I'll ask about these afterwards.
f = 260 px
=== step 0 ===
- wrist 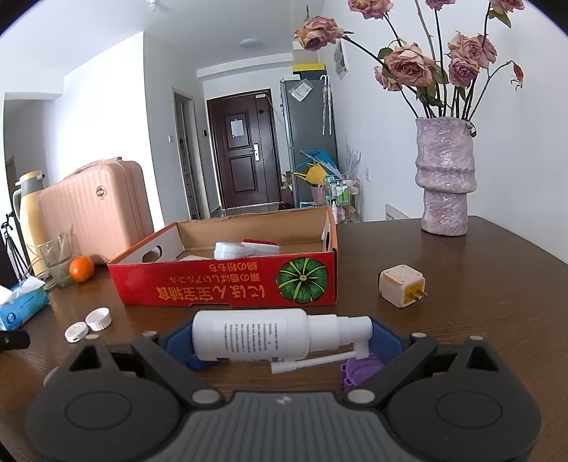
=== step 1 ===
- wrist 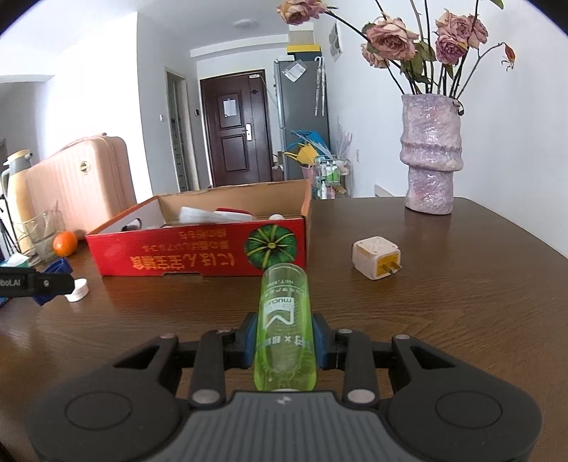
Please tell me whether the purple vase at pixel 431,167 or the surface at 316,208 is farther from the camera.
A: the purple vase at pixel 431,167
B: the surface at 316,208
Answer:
B: the surface at 316,208
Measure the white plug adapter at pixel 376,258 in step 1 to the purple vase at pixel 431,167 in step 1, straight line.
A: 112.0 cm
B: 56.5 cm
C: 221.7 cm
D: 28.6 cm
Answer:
D: 28.6 cm
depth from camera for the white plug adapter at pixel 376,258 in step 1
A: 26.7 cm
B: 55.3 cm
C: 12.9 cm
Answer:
A: 26.7 cm
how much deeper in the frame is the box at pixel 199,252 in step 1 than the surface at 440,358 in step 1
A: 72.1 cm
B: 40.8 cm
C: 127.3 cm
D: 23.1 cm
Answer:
D: 23.1 cm
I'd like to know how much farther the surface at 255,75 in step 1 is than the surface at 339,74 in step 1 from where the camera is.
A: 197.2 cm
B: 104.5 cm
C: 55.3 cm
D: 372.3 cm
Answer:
A: 197.2 cm
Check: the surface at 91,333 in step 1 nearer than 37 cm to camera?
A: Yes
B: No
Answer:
A: Yes
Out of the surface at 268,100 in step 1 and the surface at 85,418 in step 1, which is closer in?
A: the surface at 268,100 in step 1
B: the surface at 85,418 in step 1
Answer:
B: the surface at 85,418 in step 1
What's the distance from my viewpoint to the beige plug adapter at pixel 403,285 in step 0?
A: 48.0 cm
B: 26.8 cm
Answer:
B: 26.8 cm
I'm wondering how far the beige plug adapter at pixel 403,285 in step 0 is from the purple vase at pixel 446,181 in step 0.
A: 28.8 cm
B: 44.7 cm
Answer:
A: 28.8 cm
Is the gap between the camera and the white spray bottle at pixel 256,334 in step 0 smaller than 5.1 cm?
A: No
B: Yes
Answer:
A: No
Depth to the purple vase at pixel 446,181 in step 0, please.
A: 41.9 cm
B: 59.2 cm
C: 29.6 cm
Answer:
A: 41.9 cm
